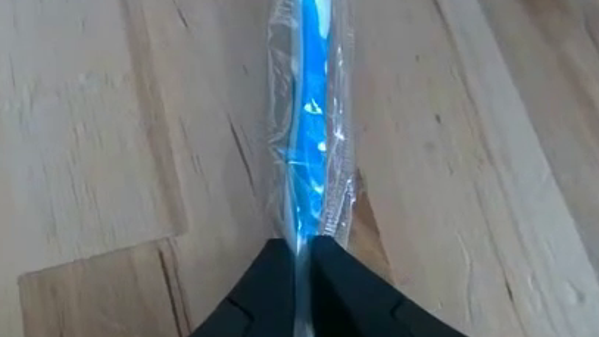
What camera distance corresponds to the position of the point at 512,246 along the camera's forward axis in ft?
0.38

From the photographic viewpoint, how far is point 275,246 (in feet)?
0.32

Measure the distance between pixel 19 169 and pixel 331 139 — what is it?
80 mm

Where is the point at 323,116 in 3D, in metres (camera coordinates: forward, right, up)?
(0.117, 0.005, 0.012)

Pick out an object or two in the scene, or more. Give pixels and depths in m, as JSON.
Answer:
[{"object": "wrapped blue toothbrush", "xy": [308, 72], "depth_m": 0.118}]

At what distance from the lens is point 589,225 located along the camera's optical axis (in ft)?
0.38

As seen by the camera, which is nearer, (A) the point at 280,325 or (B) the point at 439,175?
(A) the point at 280,325

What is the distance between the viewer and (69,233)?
0.11m

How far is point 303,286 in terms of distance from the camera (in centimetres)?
9.1

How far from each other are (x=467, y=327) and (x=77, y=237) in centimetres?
9.4

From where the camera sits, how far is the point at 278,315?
0.07 m

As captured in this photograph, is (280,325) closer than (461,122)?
Yes

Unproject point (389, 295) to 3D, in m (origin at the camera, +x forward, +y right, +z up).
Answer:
(0.076, 0.014, -0.020)

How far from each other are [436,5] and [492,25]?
0.050ft

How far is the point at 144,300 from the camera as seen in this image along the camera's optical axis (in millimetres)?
109

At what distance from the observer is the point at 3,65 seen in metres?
0.12

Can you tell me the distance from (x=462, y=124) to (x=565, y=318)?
0.05m
